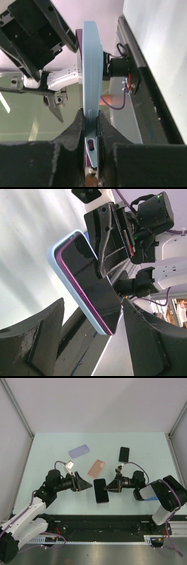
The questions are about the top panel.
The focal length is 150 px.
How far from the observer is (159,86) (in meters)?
0.318

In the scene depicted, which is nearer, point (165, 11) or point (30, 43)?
point (30, 43)

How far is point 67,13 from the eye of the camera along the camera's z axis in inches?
26.32

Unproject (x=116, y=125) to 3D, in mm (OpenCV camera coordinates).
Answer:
(118, 165, 793)

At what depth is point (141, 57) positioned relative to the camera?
434 millimetres

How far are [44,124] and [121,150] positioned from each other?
1646mm

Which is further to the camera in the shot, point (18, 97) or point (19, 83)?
point (18, 97)

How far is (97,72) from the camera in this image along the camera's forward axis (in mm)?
103

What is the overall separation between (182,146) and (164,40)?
306 mm

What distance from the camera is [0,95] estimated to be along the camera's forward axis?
4.082ft

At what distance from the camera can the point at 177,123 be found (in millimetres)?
254

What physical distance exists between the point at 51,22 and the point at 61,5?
501mm

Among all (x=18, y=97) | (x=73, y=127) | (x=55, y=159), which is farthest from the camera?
(x=18, y=97)

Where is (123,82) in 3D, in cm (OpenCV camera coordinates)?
(11.7, -4.2, 59.4)

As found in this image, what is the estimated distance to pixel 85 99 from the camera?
0.379ft

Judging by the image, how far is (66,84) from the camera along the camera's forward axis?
573 millimetres

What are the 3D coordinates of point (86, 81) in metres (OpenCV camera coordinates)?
(-0.005, -0.008, 0.107)

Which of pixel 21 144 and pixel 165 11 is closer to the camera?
pixel 21 144

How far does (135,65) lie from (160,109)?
0.167 metres

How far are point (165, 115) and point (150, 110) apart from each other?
5.6 centimetres

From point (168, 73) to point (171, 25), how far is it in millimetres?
84

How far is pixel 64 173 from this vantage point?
0.135 ft

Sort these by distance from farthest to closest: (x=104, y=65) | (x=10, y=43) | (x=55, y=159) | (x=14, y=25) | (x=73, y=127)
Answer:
(x=104, y=65) → (x=14, y=25) → (x=10, y=43) → (x=73, y=127) → (x=55, y=159)
